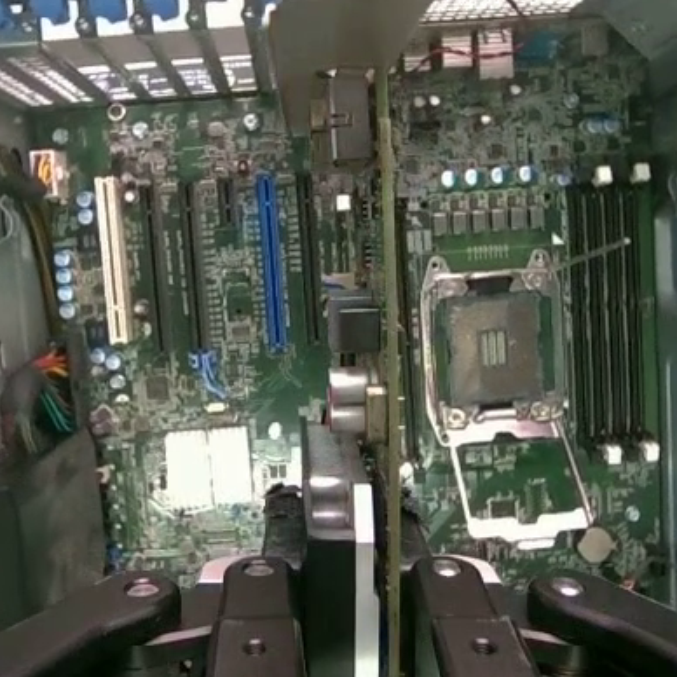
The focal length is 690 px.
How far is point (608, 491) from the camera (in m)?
0.38
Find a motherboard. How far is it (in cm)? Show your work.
Position in the image: (215, 248)
Edge pixels: (66, 326), (653, 304)
Apparent span = sqrt((653 - 66)^2 + (326 - 304)^2) = 587 px
Physical span ≈ 31.7 cm
Depth = focal length * physical span / apparent span = 690 * 31.7 / 587 = 37.3 cm
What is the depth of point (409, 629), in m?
0.11
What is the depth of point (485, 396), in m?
0.37
